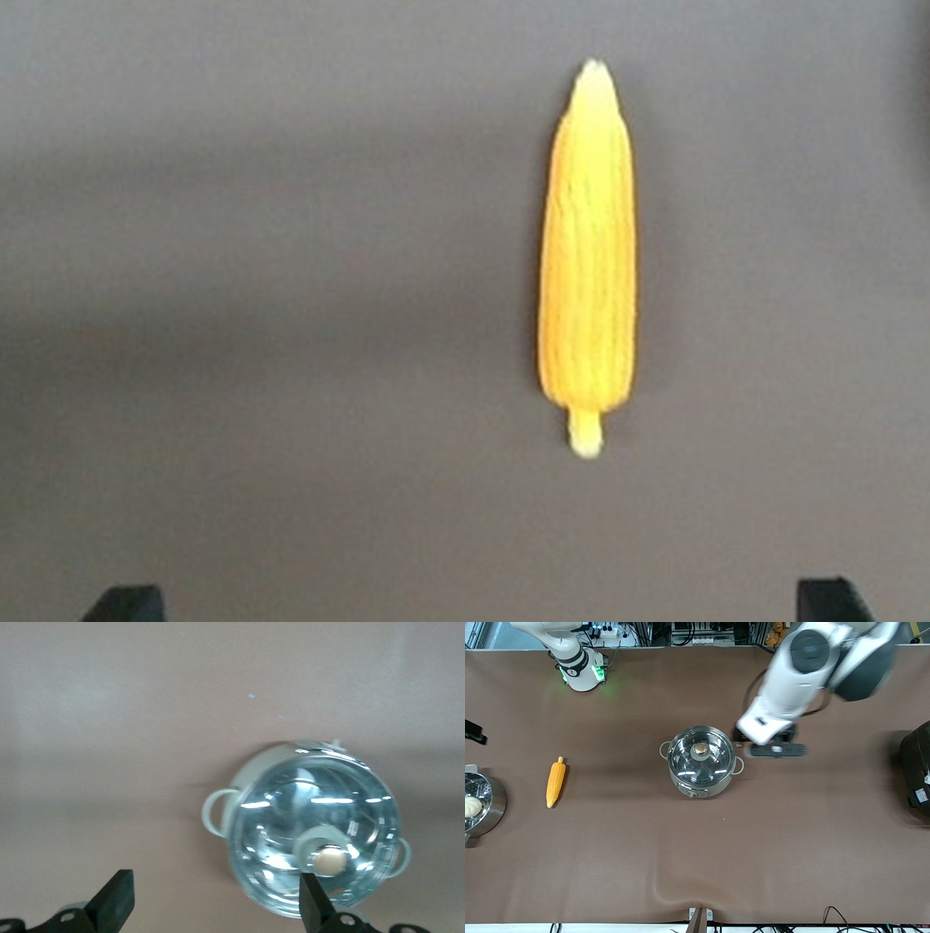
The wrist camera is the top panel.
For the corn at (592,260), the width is 5.1 centimeters.
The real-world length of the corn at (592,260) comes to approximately 21.1 centimeters.
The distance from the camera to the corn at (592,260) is 53.9 centimeters.
